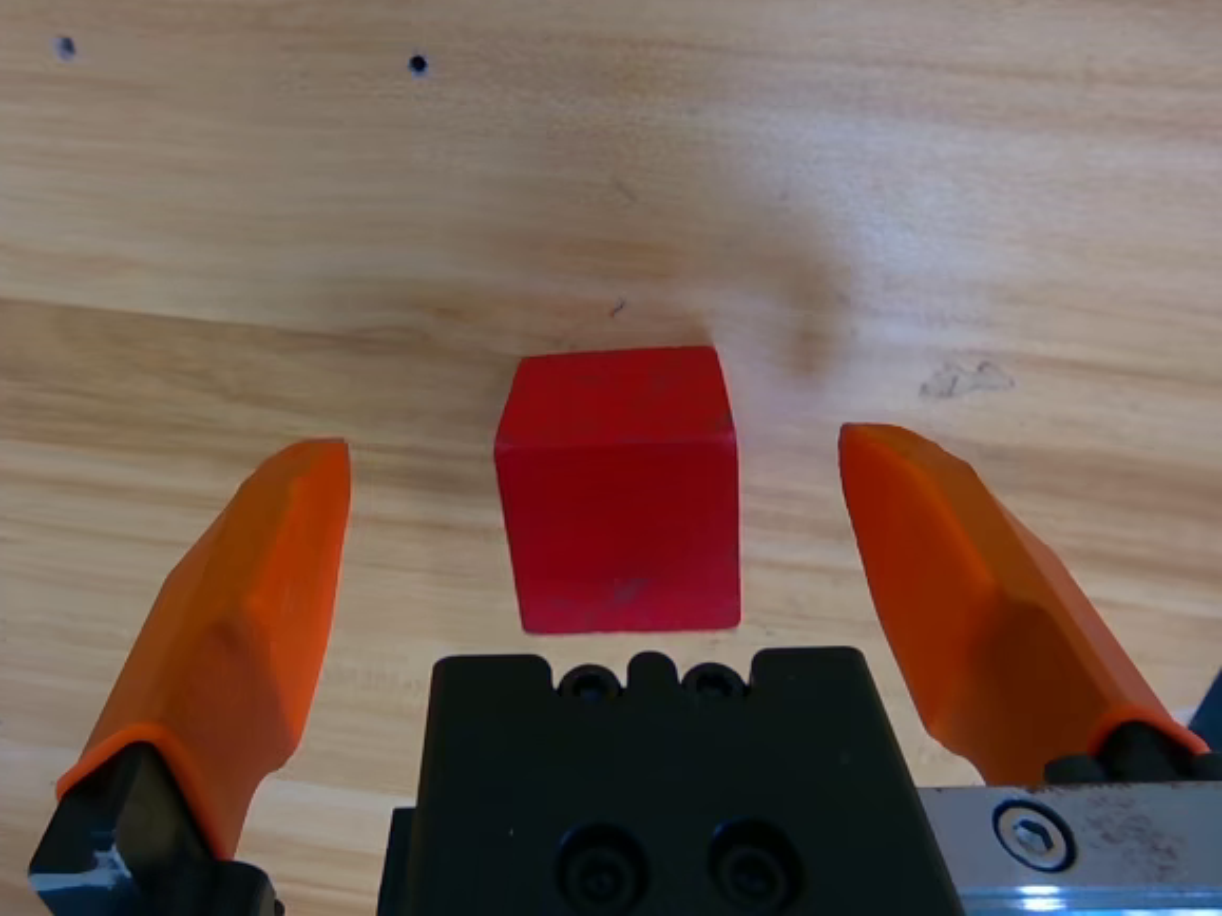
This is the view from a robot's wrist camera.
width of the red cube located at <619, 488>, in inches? 1.5 in.
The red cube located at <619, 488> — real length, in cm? 5.4 cm.
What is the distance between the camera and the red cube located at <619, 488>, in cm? 13.3 cm.
